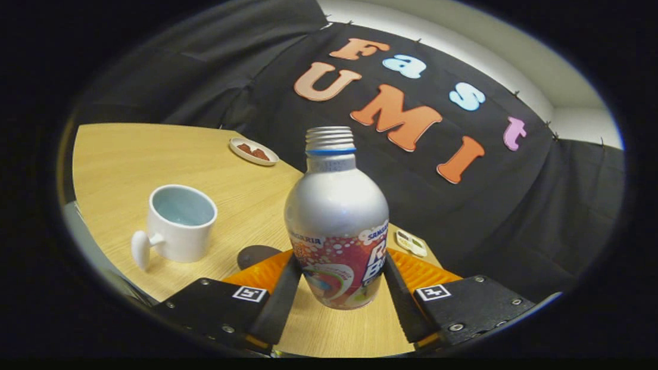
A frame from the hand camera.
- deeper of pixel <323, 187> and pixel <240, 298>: Pixel <323, 187>
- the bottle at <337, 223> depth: 9.7cm
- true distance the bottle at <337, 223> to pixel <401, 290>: 5.7cm
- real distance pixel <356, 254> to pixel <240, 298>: 7.1cm
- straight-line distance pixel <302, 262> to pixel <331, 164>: 7.7cm
